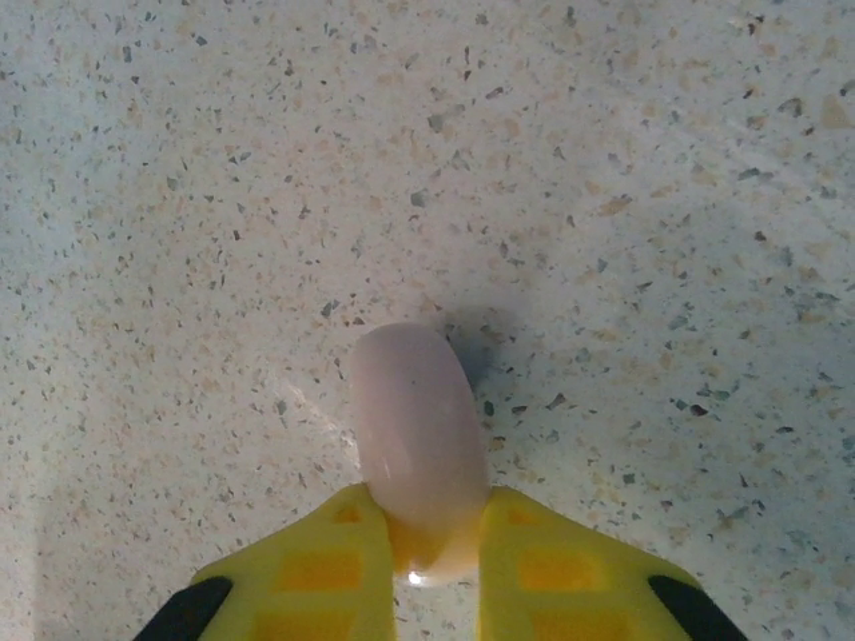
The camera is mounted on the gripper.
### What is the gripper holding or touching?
A smooth, pale pink rounded object

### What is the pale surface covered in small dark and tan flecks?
A speckled countertop or floor

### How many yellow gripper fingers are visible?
Two

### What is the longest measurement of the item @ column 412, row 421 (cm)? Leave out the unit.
5

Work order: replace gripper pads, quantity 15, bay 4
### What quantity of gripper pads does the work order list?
15

